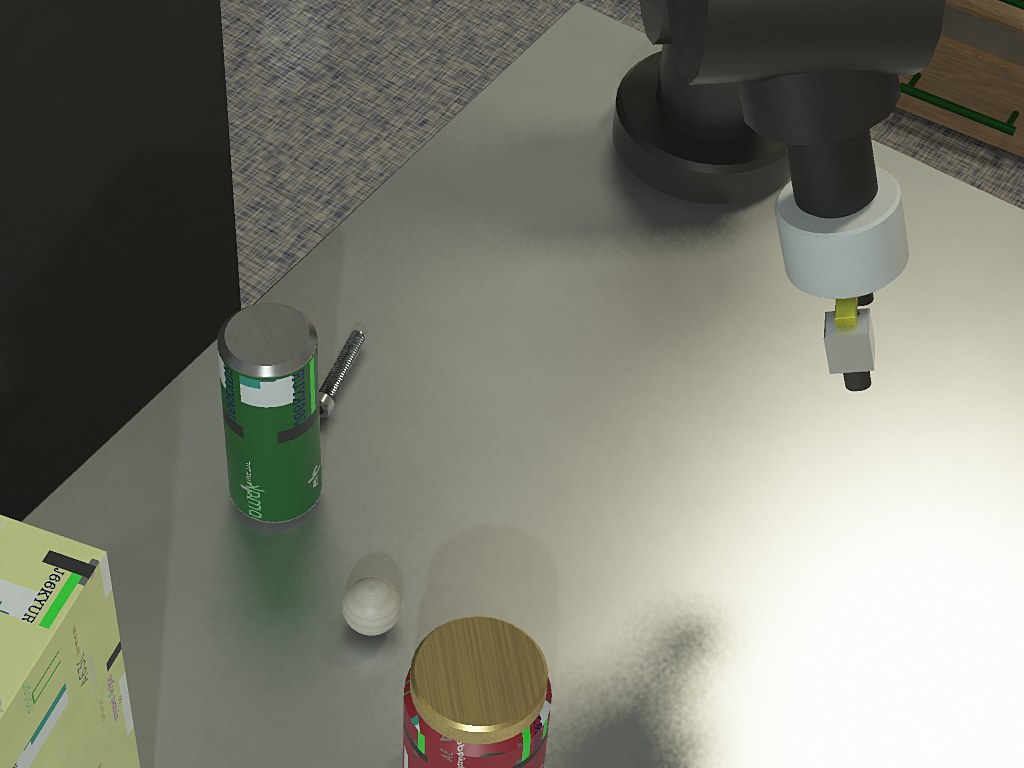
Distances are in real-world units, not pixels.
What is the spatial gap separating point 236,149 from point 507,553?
1311 millimetres

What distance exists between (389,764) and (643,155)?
471 millimetres

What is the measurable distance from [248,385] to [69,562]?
238 millimetres

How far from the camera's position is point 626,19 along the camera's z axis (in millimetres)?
2636

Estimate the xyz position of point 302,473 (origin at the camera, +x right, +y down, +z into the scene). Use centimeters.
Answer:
(-11.7, 5.0, 120.9)

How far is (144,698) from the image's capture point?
1157mm

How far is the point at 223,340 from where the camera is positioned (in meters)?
1.149

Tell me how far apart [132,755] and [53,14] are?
757mm

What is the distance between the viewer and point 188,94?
184.1 centimetres

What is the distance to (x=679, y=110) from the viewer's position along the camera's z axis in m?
1.407

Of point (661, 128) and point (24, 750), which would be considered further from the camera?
point (661, 128)

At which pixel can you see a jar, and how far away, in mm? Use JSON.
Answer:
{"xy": [476, 698], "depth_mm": 1053}

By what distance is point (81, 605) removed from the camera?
92.2 cm

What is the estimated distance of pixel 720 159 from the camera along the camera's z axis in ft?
4.605

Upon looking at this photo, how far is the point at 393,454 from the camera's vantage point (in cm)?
127.5

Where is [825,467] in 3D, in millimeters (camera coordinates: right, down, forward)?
(185, 49, 1284)

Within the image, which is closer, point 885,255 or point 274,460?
point 885,255

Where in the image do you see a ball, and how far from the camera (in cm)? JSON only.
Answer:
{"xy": [371, 605], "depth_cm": 116.8}

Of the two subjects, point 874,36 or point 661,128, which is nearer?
point 874,36
